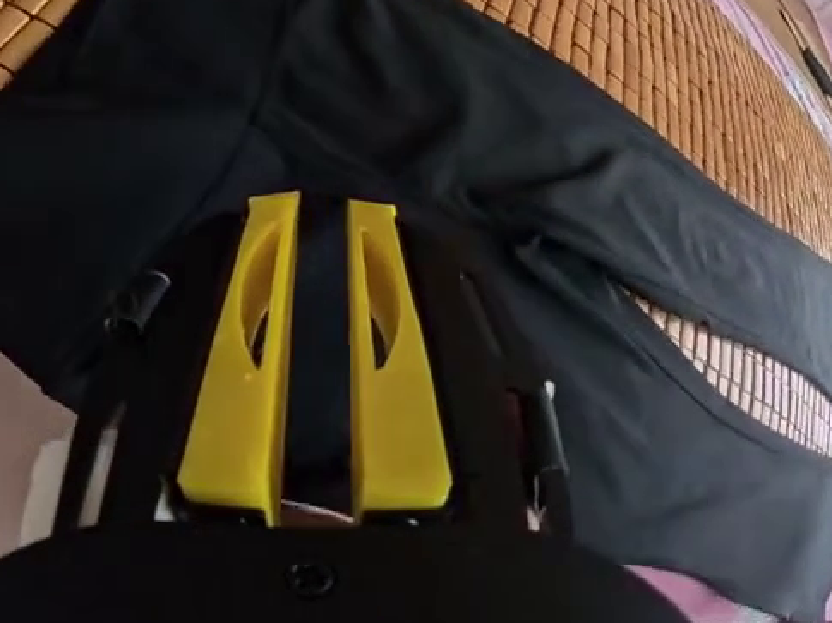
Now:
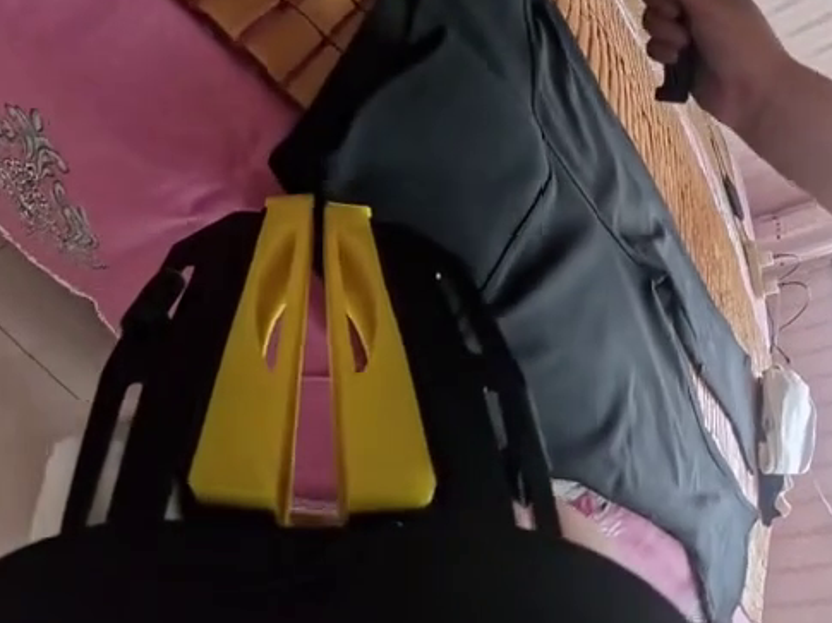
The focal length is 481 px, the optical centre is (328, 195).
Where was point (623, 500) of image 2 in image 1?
hidden
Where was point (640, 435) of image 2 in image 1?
hidden
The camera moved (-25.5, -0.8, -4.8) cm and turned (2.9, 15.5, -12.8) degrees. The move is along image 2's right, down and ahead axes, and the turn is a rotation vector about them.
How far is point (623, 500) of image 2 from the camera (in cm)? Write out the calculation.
Match in image 1: hidden, so can't triangulate
Depth by eye ≈ 26.6 cm
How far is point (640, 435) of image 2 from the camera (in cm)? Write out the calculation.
Match in image 1: hidden, so can't triangulate
Depth by eye ≈ 30.5 cm
